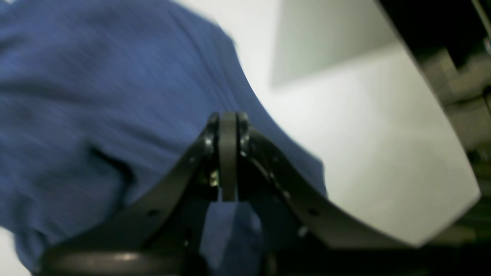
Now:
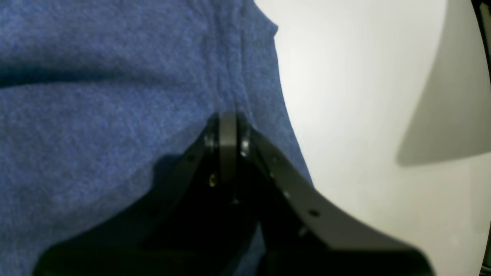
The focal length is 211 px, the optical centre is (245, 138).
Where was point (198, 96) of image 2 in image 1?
[134, 89]
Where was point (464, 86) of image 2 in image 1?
[325, 28]
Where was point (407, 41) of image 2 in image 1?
[261, 19]
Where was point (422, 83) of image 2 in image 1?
[283, 39]
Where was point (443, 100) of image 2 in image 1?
[307, 43]
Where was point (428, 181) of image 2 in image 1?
[315, 99]
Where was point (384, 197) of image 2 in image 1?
[276, 118]
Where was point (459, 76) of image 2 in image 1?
[318, 23]
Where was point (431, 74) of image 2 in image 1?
[289, 31]
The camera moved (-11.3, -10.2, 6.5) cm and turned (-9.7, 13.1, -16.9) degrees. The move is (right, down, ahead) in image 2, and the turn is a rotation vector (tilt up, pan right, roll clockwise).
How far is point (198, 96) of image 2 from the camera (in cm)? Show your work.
In image 1: (134, 89)
Lens distortion: small
Corrected for the turn = (134, 89) rotated by (9.7, -13.1, 16.9) degrees = (82, -9)
Disparity in x = 82 − 198 = -116 px
Pixels from centre = 82 − 245 = -163 px
Depth = (focal length × move right − pixels from centre × move ahead) / disparity = (211 × (-11.3) − (-163) × 6.5) / (-116) = (-2384.3 − (-1059.5)) / (-116) = -1324.8 / (-116) = 11.4 cm
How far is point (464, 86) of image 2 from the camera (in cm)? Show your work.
In image 1: (325, 28)
Lens distortion: small
Corrected for the turn = (325, 28) rotated by (9.7, -13.1, 16.9) degrees = (312, 12)
Disparity in x = 312 − 464 = -152 px
Pixels from centre = 312 − 245 = 67 px
Depth = (focal length × move right − pixels from centre × move ahead) / disparity = (211 × (-11.3) − 67 × 6.5) / (-152) = (-2384.3 − 435.5) / (-152) = -2819.8 / (-152) = 18.6 cm
